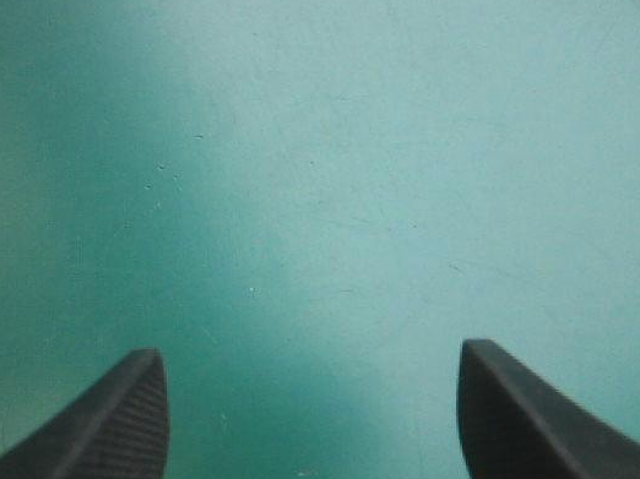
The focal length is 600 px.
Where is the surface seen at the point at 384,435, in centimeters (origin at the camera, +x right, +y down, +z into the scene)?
(3.4, 10.3, 32.1)

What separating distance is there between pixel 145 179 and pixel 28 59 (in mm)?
110

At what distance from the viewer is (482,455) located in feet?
0.352

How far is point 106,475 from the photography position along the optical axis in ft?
0.291

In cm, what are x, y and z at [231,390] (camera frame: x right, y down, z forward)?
(-4.8, 8.1, 32.7)

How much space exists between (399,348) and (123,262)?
16.2 cm

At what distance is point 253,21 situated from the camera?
376mm

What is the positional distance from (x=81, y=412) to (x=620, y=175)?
1.102ft

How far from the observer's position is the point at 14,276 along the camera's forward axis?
1.126 feet

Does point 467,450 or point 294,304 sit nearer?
point 467,450

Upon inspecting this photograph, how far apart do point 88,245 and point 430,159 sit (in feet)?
0.667

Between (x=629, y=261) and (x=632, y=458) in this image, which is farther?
(x=629, y=261)

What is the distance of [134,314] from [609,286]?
10.28 inches

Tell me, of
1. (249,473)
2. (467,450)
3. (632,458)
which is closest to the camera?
(632,458)

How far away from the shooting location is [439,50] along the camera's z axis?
36.8 cm

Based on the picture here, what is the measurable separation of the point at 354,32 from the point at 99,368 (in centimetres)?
24.7

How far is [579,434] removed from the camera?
83mm

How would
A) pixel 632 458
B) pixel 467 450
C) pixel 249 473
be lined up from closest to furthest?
pixel 632 458 → pixel 467 450 → pixel 249 473

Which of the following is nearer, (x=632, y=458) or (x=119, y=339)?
(x=632, y=458)

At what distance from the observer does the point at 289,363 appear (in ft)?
1.083

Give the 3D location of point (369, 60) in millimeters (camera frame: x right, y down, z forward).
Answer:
(30, -109, 368)

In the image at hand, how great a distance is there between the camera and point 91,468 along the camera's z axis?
0.083 m

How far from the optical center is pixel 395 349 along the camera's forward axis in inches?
13.02
